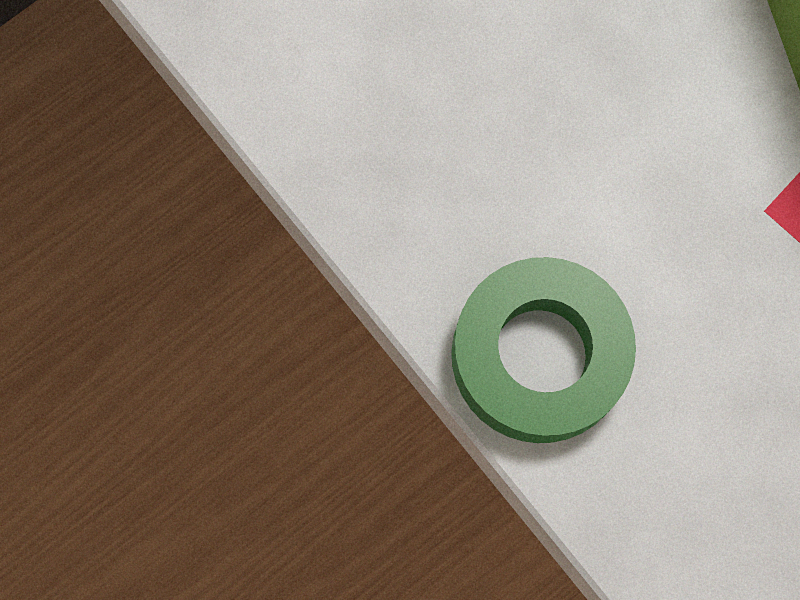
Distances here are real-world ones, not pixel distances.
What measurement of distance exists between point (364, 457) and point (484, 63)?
0.797 meters

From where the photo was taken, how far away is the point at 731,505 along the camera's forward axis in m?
0.663

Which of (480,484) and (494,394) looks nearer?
(494,394)

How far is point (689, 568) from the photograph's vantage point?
2.159 ft

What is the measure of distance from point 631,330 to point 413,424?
821mm

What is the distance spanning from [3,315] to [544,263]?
34.94 inches

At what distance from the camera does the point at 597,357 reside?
2.141ft

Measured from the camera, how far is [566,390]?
65.0cm

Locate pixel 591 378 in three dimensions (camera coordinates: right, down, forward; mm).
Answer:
(64, 26, 651)

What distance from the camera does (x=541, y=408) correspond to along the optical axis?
648mm

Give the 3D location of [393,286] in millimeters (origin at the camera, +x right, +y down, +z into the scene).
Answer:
(-2, -5, 674)

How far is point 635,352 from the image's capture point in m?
0.653

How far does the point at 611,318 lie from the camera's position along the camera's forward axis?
0.656 meters

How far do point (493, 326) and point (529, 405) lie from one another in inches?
1.15

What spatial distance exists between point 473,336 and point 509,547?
820 millimetres

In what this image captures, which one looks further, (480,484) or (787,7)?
(480,484)

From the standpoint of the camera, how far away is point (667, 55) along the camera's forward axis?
2.285 ft

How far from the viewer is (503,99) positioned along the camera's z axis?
2.265ft

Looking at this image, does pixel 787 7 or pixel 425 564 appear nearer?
pixel 787 7

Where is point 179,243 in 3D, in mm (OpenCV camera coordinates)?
(-170, -43, 1491)

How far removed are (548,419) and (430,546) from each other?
2.676ft
